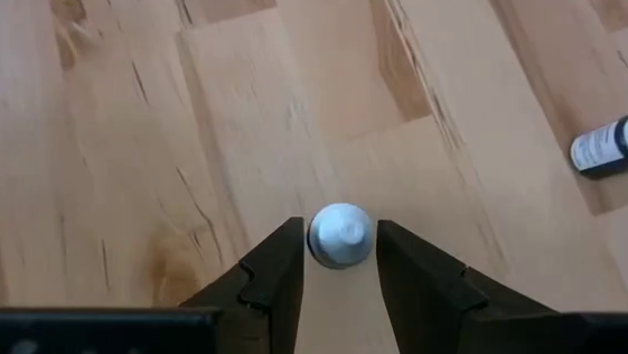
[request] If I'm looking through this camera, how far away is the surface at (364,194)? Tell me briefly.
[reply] Roughly 0.134m.
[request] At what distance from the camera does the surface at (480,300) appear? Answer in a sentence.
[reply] It's roughly 0.062m from the lens.
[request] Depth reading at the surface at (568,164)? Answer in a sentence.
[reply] It's roughly 0.140m from the lens.
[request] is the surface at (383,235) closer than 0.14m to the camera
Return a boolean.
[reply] True
